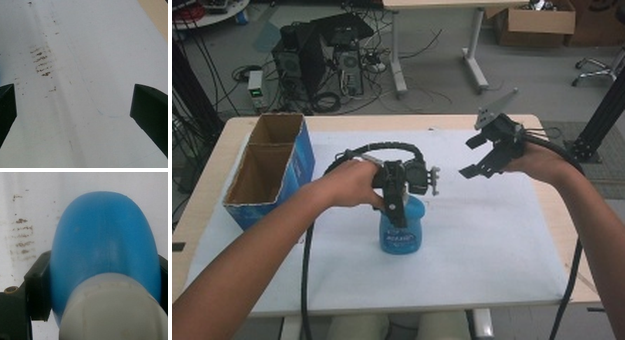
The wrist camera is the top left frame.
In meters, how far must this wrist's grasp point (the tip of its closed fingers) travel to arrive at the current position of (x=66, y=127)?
0.157

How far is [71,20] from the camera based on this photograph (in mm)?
332

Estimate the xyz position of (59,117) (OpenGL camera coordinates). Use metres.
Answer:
(-0.043, -0.058, -0.256)

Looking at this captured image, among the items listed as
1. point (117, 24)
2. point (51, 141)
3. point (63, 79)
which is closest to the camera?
point (51, 141)

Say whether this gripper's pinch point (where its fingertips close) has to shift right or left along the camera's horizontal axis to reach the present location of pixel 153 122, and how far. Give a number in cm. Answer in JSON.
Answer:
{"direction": "right", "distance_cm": 4.6}

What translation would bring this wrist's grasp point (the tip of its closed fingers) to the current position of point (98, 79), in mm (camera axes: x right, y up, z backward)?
(35, 15, -183)

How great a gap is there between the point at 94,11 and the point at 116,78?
16.6 centimetres

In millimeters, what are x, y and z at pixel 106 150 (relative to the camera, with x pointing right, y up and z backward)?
(34, -107, -254)

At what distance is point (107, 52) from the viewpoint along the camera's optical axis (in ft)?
1.047

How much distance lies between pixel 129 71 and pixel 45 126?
192 mm

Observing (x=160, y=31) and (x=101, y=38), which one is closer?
(x=101, y=38)

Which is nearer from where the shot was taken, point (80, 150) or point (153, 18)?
point (80, 150)

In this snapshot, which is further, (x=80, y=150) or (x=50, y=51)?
(x=50, y=51)

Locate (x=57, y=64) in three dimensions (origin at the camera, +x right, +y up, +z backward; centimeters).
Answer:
(-5.1, 3.7, -28.9)

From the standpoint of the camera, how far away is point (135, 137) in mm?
271

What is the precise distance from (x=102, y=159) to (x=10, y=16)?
332 mm

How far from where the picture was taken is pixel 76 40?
1.036 feet

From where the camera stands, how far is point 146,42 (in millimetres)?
346

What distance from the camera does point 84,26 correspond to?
33.3 centimetres

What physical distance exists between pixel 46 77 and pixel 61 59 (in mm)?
47

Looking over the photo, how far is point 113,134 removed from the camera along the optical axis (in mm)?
266

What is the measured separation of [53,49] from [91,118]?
152 millimetres

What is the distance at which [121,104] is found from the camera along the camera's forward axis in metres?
0.287

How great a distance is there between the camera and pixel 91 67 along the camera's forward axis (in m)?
0.301

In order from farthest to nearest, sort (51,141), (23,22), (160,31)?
(160,31)
(23,22)
(51,141)

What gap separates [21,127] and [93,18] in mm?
271

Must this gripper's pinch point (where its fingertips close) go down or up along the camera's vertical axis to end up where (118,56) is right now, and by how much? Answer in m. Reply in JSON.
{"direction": "up", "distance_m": 0.062}
